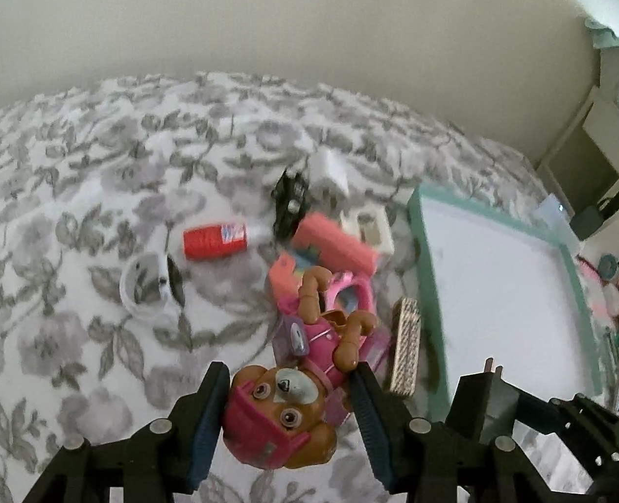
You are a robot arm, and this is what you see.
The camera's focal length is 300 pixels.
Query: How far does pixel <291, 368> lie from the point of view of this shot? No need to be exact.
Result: 10 centimeters
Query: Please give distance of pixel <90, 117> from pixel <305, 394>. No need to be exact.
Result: 48 centimeters
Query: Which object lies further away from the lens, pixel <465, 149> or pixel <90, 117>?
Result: pixel <465, 149>
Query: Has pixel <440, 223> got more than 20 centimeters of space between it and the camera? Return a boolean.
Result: true
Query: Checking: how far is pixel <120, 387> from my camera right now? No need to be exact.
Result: 17 centimeters
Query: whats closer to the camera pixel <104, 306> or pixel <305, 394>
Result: pixel <305, 394>
